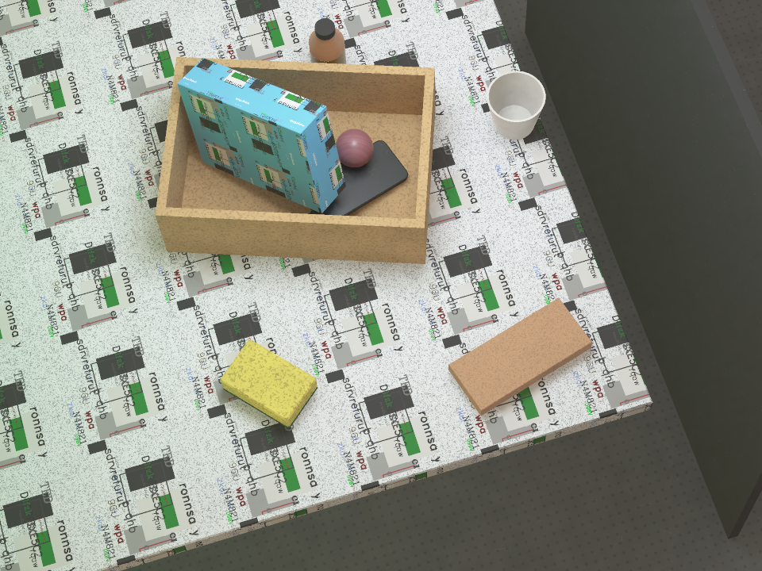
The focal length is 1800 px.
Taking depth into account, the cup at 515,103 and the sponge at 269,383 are 1.9 feet apart.
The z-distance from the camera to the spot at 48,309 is 8.6 feet.
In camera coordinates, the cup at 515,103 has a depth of 8.9 feet.
